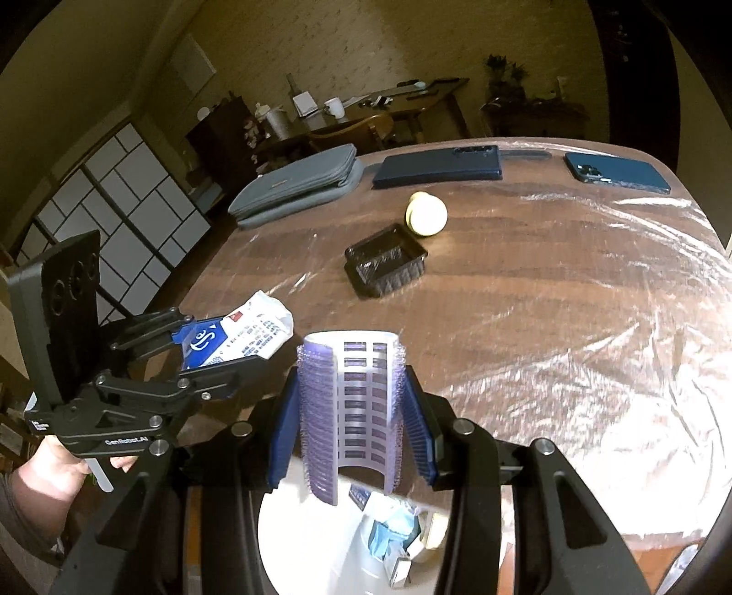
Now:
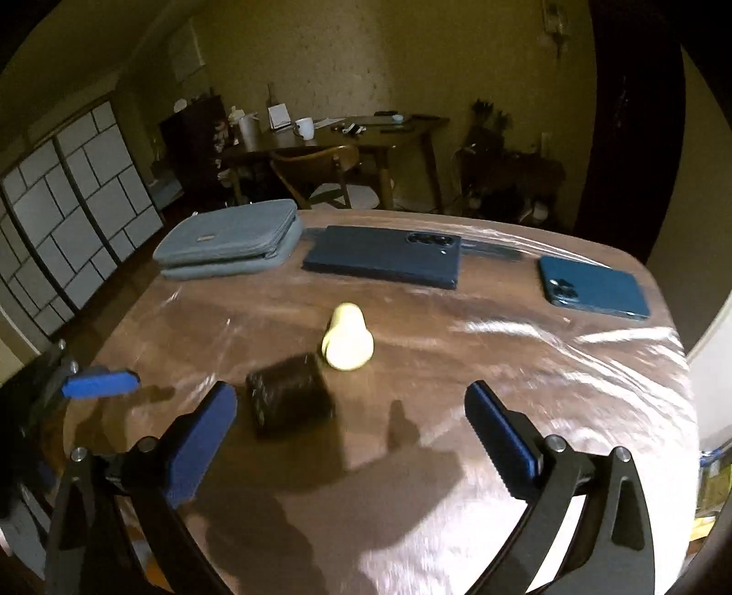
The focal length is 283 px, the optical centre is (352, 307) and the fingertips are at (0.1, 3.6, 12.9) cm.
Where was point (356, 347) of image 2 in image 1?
[434, 213]
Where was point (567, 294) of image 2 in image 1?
[593, 173]
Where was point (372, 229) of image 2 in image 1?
[423, 152]
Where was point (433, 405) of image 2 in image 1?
[506, 248]
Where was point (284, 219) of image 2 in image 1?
[348, 156]
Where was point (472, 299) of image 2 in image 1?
[517, 184]
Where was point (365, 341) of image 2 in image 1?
[441, 208]
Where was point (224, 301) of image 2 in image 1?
[306, 225]
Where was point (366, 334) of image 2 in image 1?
[437, 204]
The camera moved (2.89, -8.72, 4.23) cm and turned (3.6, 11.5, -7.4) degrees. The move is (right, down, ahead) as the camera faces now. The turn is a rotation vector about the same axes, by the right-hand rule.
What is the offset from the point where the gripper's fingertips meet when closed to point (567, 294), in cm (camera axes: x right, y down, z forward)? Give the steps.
Same point in image 1: (593, 173)
Lens distortion: too large to triangulate
Depth by eye ≈ 21.1 cm
Right of the camera ≈ 20.4 cm
Down from the camera ≈ -1.3 cm
Offset = (right, down, depth) − fingertips = (20.4, -1.3, 21.1) − (0.1, 3.6, 12.9) = (20.3, -4.9, 8.2) cm
Is that point where the fingertips would close? no
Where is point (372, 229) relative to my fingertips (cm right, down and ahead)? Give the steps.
Same point in image 1: (423, 152)
Lens distortion: too large to triangulate
Depth by eye ≈ 30.8 cm
Right of the camera ≈ 2.2 cm
Down from the camera ≈ -8.8 cm
Offset = (right, down, depth) − fingertips = (2.2, -8.8, 30.8) − (0.1, 3.6, 12.9) = (2.1, -12.4, 17.9) cm
Is that point where the fingertips would close? no
